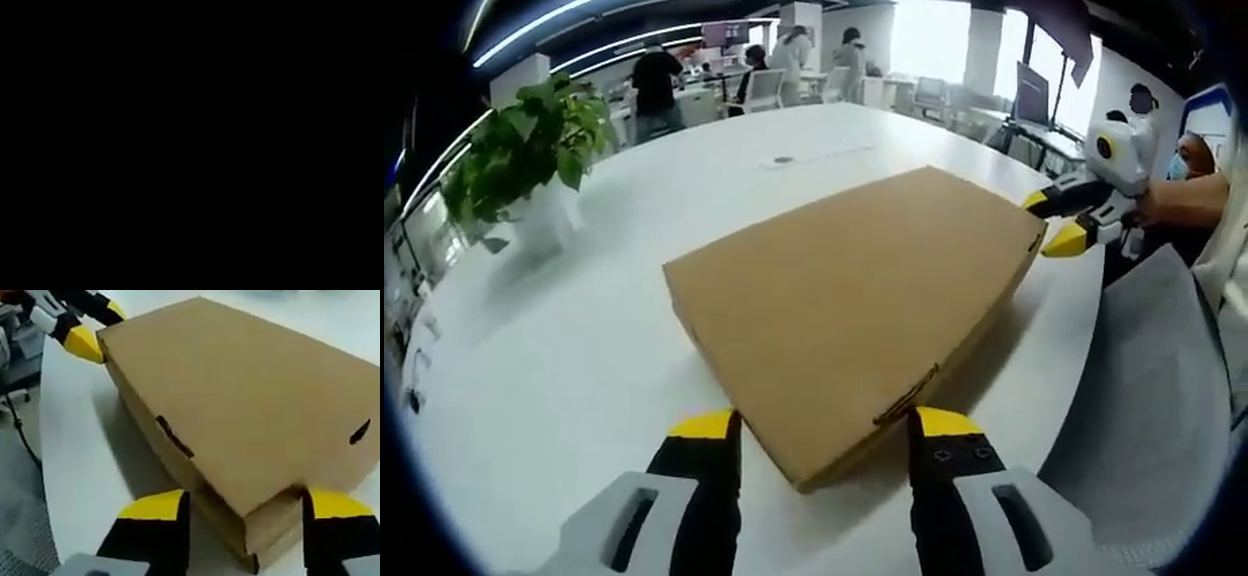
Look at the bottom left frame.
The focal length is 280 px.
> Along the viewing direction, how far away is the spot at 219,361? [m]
0.19 metres
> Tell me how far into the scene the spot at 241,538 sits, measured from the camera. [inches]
5 inches
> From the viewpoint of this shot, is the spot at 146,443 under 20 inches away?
Yes
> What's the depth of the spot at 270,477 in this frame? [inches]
4 inches
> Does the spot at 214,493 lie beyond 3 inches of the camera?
Yes
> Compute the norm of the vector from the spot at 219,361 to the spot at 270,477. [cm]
11 centimetres
